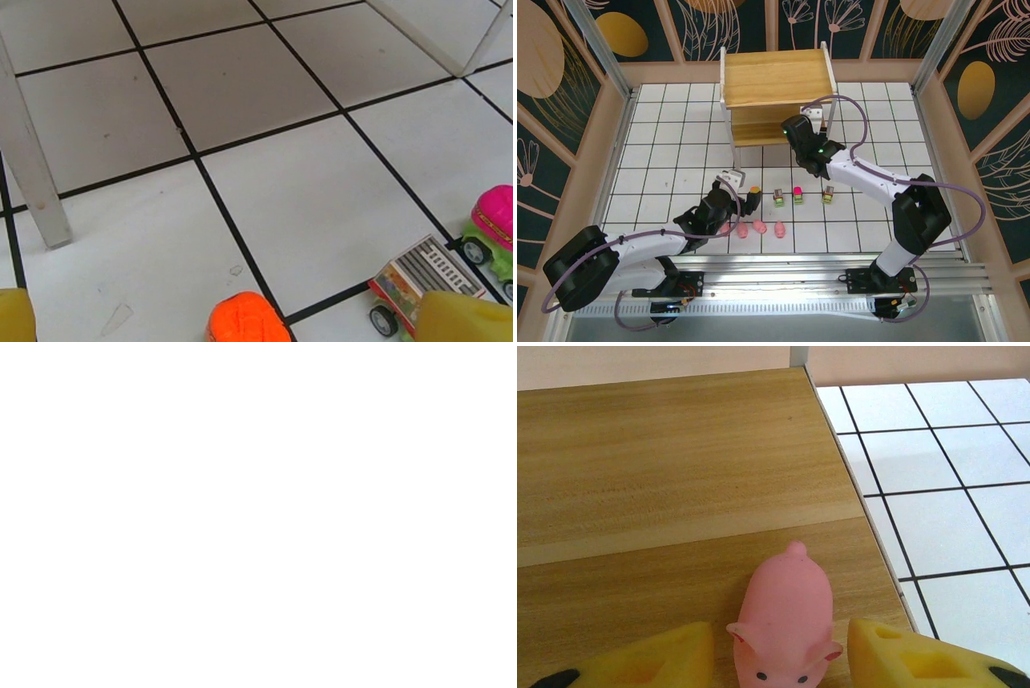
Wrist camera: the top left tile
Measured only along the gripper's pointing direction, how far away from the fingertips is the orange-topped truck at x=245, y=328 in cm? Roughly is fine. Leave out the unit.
5

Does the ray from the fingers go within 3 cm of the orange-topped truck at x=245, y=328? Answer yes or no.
no

